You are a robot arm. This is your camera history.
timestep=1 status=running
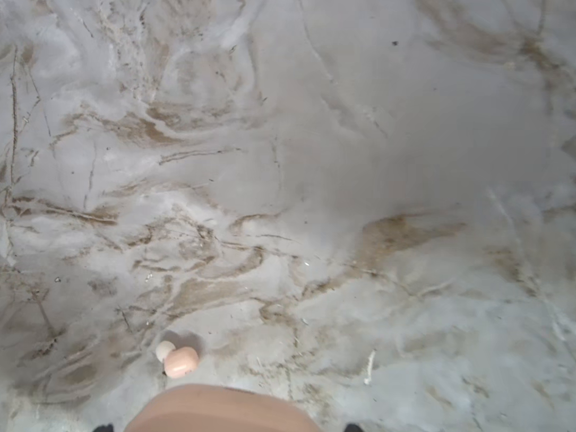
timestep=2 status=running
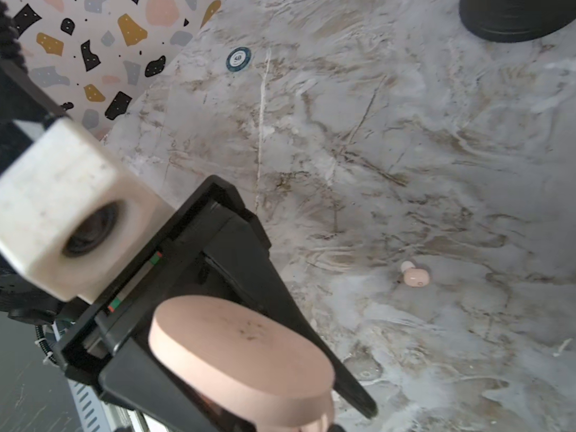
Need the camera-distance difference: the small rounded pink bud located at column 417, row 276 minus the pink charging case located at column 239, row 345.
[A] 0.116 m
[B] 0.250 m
B
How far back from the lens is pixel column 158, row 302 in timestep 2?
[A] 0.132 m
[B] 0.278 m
A
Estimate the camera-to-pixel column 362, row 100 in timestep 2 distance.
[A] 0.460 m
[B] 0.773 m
A
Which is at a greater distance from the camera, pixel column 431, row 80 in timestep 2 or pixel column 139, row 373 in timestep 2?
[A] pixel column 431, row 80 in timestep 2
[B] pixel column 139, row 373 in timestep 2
A
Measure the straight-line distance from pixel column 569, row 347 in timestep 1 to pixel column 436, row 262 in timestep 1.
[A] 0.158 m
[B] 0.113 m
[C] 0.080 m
C
